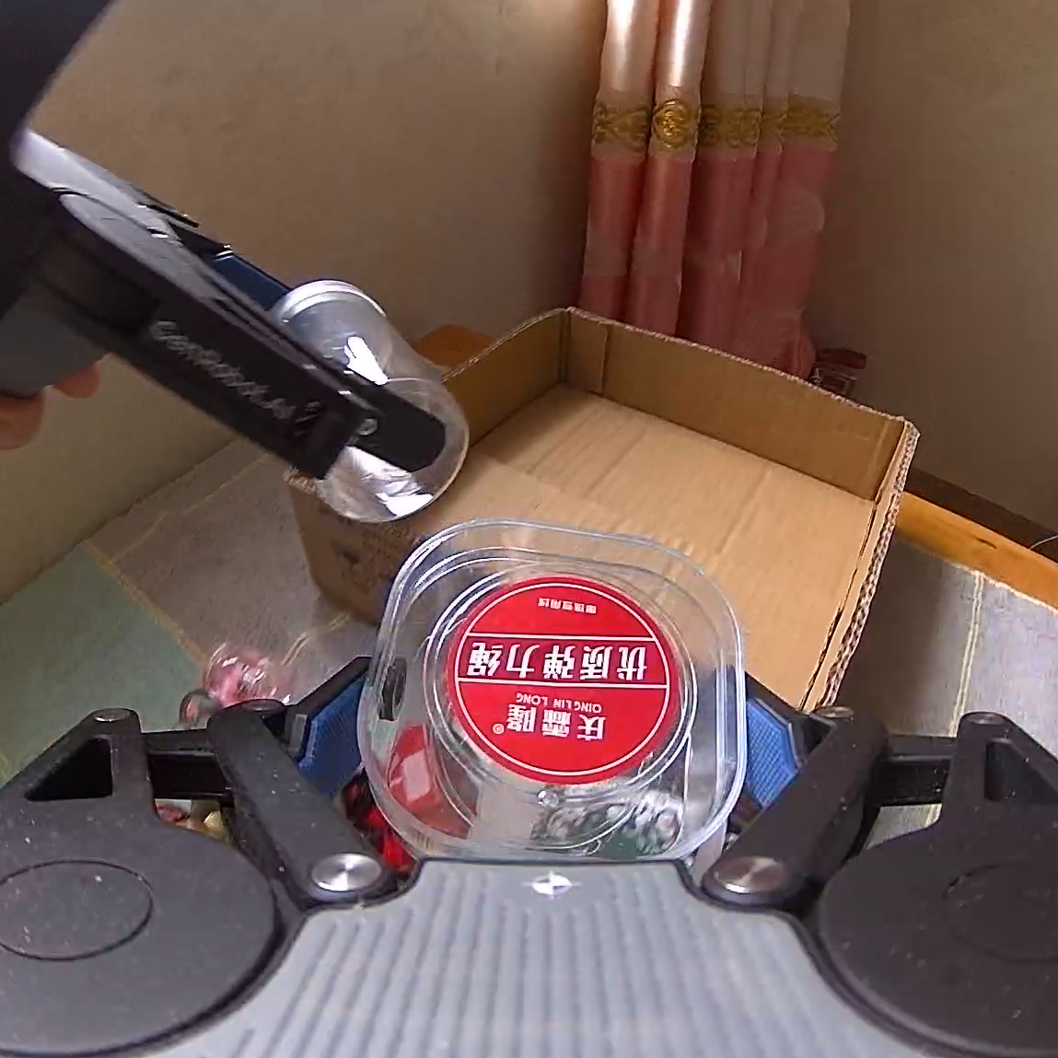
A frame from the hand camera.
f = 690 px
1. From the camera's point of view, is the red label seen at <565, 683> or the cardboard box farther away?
The cardboard box.
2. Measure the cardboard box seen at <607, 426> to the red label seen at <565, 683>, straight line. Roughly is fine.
14 in.
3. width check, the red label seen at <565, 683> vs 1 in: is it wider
Yes.
